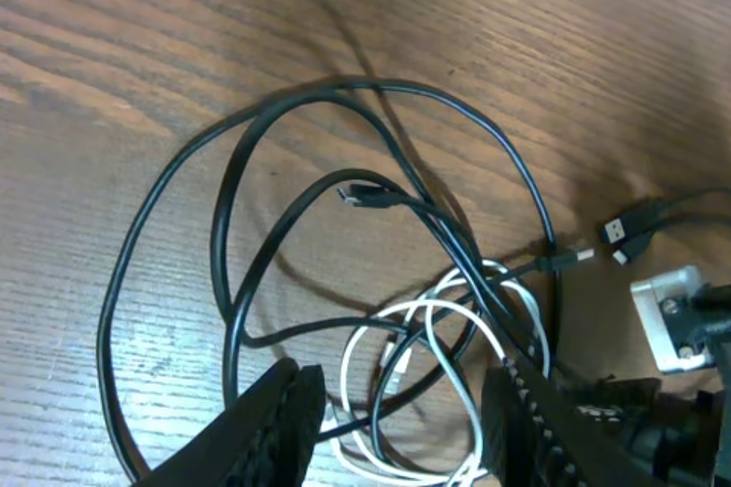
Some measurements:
Question: How far from the tips of my gripper is the small black plug at column 622, row 233?
Answer: 25.2 cm

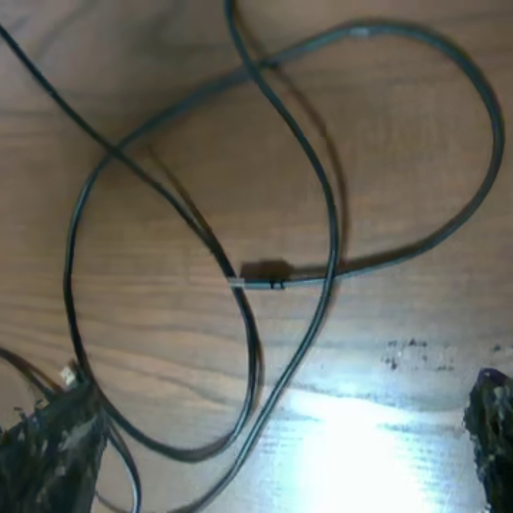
Question: How far from the tips of my gripper is the plug at column 260, row 284?
Answer: 19.1 cm

